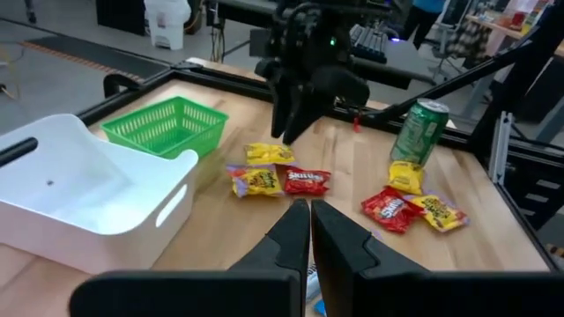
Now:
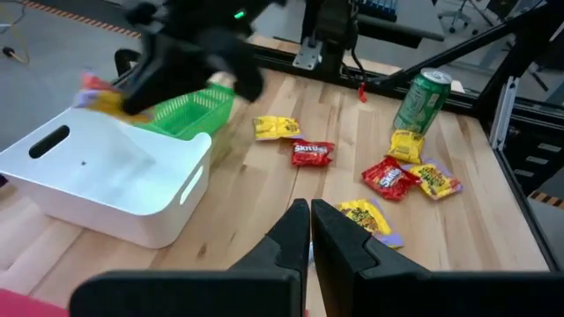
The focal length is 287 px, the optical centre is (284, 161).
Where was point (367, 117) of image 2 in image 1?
[362, 149]
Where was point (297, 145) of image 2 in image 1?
[291, 172]
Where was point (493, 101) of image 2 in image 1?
[488, 136]
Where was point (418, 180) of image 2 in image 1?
[422, 210]
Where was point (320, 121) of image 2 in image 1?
[314, 151]
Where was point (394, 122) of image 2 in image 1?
[391, 154]
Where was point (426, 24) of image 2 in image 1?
[414, 67]
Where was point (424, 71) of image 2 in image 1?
[420, 101]
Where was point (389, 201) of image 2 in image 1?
[393, 233]
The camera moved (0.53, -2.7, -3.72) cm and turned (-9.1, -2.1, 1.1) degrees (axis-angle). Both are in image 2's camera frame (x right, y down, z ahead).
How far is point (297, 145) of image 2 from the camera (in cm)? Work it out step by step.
In image 1: (291, 172)
Lens distortion: small
Corrected for the turn = (291, 172) rotated by (9.1, 2.1, -1.1) degrees = (301, 126)
Parallax in y = 126 - 145 = -19 px
Pixels from centre = 126 - 161 = -35 px
Depth = (focal length * move down - pixels from centre * move ahead) / parallax = (287 * (-2.7) - (-35) * (-3.72)) / (-19) = (-774.9 - 130.2) / (-19) = -905.1 / (-19) = 47.6 cm
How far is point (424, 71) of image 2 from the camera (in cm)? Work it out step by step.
In image 1: (420, 101)
Lens distortion: small
Corrected for the turn = (420, 101) rotated by (9.1, 2.1, -1.1) degrees = (439, 47)
Parallax in y = 47 - 71 = -24 px
Pixels from centre = 47 - 161 = -114 px
Depth = (focal length * move down - pixels from centre * move ahead) / parallax = (287 * (-2.7) - (-114) * (-3.72)) / (-24) = (-774.9 - 424.08) / (-24) = -1198.98 / (-24) = 50.0 cm
